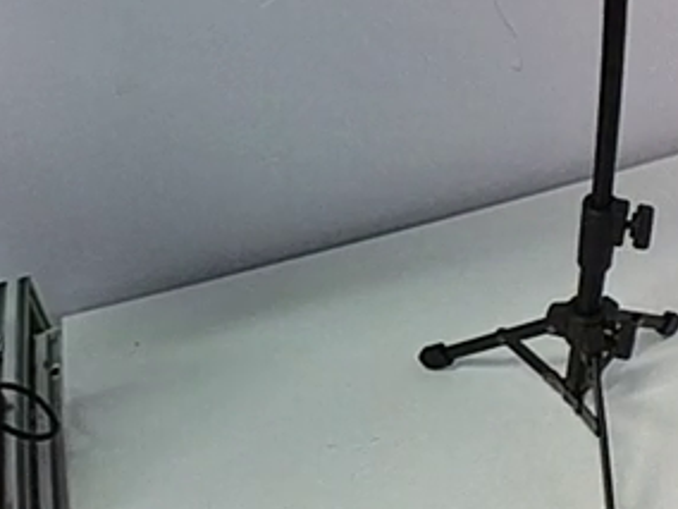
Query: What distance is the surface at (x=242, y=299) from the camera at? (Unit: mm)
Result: Around 609 millimeters.
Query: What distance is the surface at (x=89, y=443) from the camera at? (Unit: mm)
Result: Around 515 millimeters.
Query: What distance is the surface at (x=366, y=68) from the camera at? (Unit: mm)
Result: Around 573 millimeters.
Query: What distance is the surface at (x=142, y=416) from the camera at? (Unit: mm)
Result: Around 529 millimeters.
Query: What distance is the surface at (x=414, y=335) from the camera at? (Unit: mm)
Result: Around 561 millimeters.
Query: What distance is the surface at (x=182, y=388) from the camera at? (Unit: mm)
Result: Around 545 millimeters.
